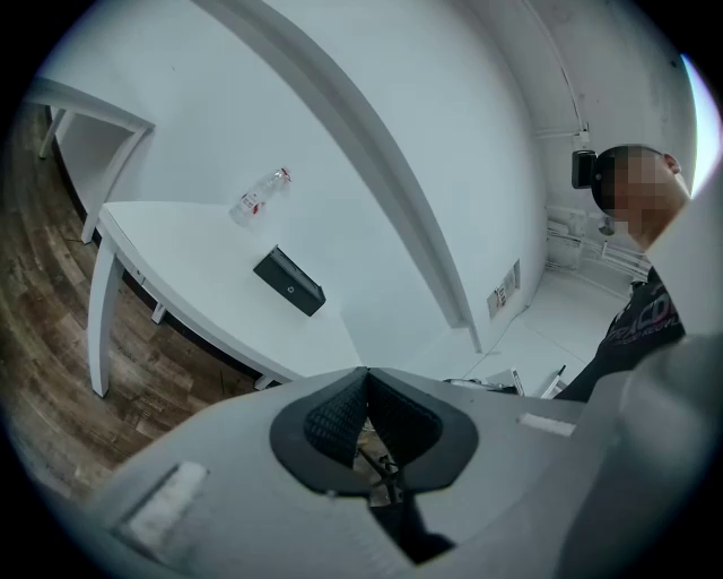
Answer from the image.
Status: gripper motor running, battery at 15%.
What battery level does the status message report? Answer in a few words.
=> 15%
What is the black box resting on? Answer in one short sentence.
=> The black box is on the white table.
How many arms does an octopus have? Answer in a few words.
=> Eight arms
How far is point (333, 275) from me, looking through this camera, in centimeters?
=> 88.3 centimeters
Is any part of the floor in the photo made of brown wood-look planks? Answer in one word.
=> Yes
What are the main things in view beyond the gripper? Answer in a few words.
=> White tables, clear bottle, black box, person
